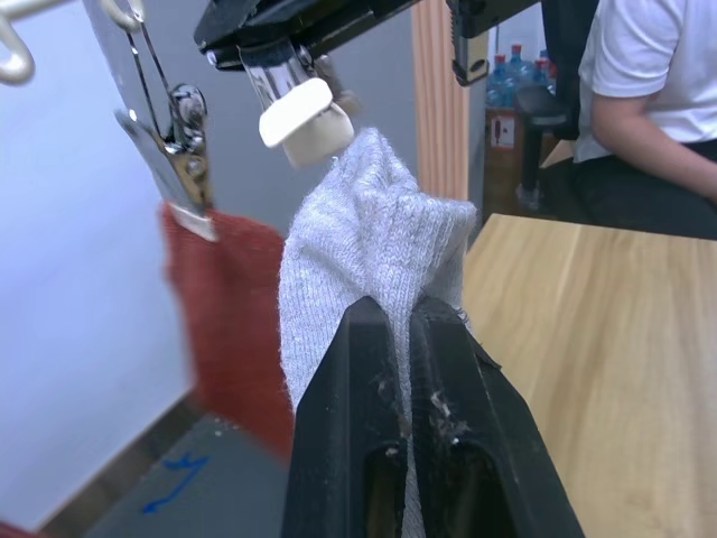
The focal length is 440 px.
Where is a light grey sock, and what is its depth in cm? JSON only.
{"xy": [372, 235], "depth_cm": 9.5}
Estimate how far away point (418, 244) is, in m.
0.088
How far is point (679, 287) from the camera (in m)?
0.367
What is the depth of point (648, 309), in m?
0.352
